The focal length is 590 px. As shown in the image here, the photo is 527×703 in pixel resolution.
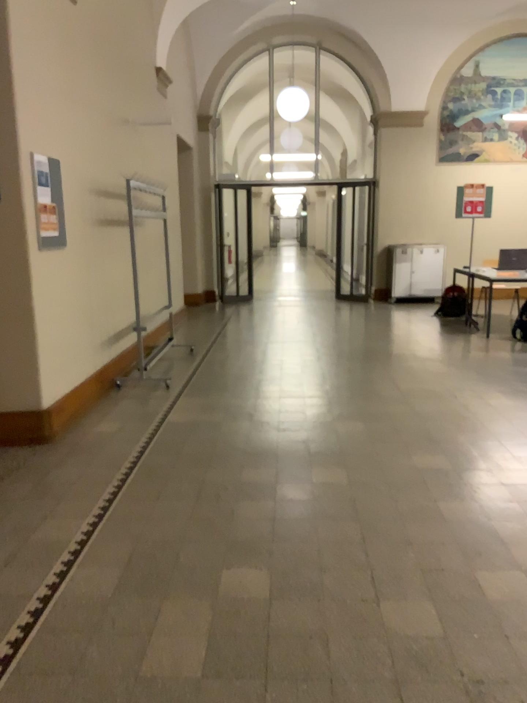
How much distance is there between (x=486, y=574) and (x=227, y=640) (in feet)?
3.46

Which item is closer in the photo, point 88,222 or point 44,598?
point 44,598

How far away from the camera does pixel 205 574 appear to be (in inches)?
92.2

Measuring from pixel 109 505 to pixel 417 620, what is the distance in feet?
5.16

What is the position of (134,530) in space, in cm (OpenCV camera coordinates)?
(-58, 85, 268)

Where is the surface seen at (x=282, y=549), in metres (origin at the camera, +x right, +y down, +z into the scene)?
(0.09, 0.88, 2.51)

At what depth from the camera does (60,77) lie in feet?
13.2

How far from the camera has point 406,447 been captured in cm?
363

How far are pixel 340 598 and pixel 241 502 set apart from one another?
874 millimetres

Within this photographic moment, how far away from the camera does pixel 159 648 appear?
1.93 m

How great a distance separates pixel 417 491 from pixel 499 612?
0.97m

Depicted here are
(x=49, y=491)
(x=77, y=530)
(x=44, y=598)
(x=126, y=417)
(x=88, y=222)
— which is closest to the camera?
(x=44, y=598)

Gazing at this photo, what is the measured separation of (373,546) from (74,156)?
3.37 m

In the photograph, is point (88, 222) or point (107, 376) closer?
point (88, 222)

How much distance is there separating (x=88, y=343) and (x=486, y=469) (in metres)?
2.99

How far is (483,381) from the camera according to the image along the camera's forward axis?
497cm

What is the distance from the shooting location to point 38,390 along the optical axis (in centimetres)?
376

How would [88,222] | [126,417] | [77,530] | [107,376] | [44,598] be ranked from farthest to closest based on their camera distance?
[107,376] → [88,222] → [126,417] → [77,530] → [44,598]

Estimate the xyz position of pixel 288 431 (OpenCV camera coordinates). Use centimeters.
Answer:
(17, 59, 396)

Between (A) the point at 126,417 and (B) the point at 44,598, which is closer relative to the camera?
(B) the point at 44,598

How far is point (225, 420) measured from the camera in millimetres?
4180

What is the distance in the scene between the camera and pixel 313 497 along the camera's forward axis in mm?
2992

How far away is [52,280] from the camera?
393 centimetres
